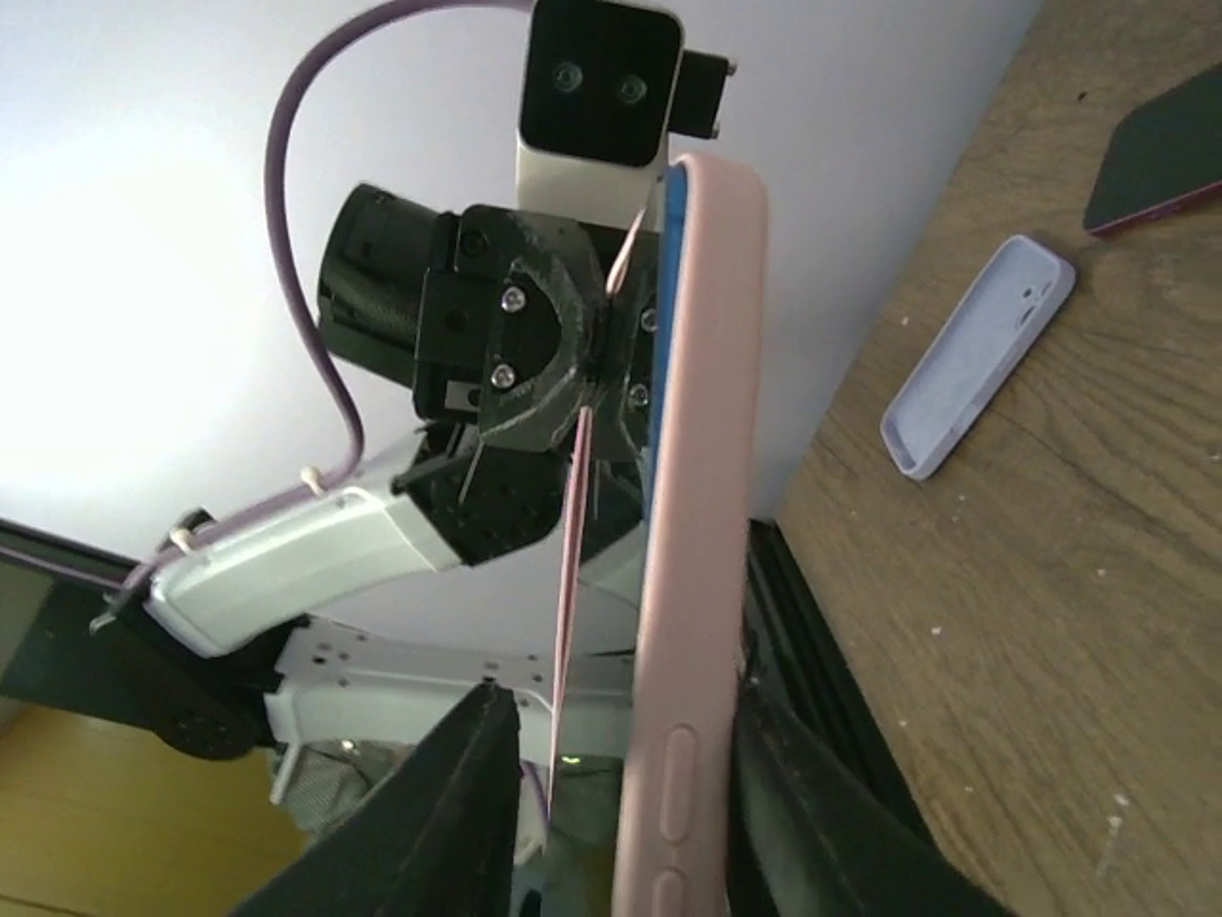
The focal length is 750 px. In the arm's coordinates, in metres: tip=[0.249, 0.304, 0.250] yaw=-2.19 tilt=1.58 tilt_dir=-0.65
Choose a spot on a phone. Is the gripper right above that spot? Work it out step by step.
Phone: pixel (1159, 167)
Going straight down, the gripper lands: right of the image
Offset right in the image ~ 0.158 m (measured parallel to the ground, though from here the point appears left of the landing spot)
Offset up in the image ~ 0.314 m
Image right, in the arm's axes = (cos(yaw), sin(yaw)) = (cos(-2.19), sin(-2.19)) = (-0.580, -0.814)
Image up, in the arm's axes = (-sin(yaw), cos(yaw)) = (0.814, -0.580)
Move = offset right * image right + offset up * image up = 0.158 * (-0.580, -0.814) + 0.314 * (0.814, -0.580) = (0.164, -0.311) m
New position = tip + move = (0.249, 0.304) + (0.164, -0.311) = (0.413, -0.007) m
Length of the move = sqrt(0.164**2 + (-0.311)**2) = 0.352 m
Lined up (within 0.02 m)? 0.352 >= 0.02, so no
